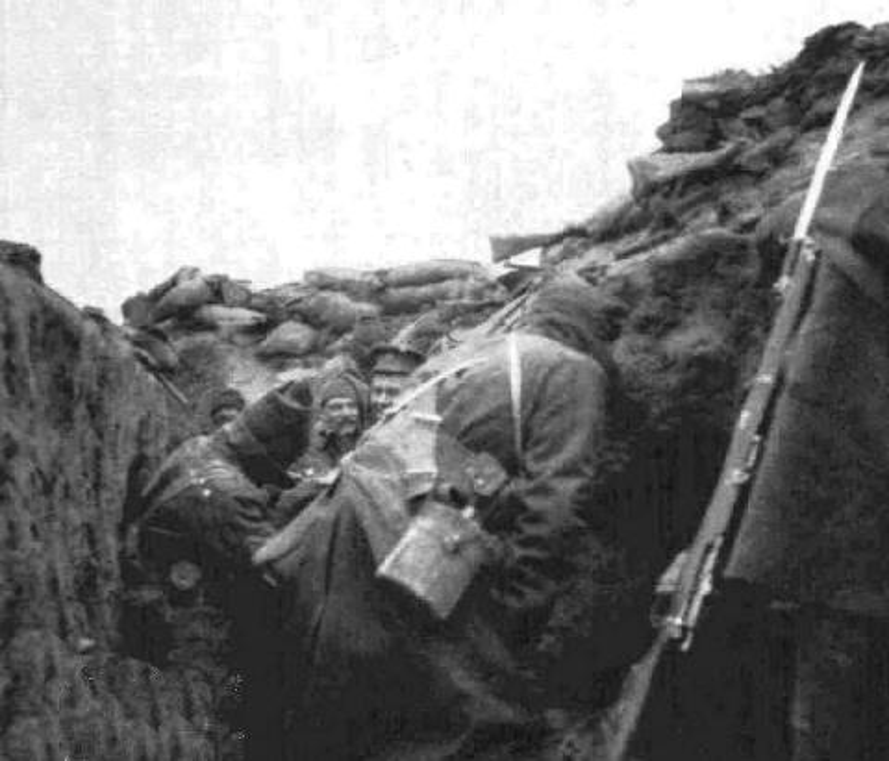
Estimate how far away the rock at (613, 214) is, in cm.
889.1
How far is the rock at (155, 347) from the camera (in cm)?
896.1
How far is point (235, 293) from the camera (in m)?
12.012
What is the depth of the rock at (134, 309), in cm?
1173.4
